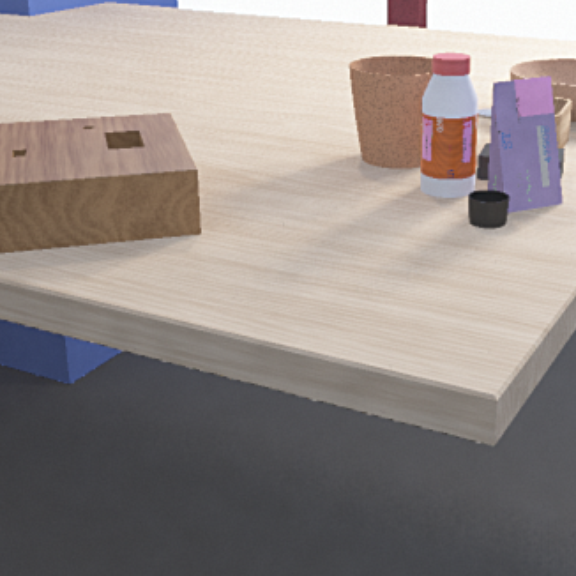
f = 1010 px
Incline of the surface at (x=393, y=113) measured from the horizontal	82 deg
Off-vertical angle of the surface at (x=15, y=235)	0 deg
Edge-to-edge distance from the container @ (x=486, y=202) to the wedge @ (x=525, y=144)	1.2 cm
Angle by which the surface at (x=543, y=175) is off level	74 deg
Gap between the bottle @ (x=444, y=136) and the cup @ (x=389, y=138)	3.1 cm
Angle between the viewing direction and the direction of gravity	67 deg
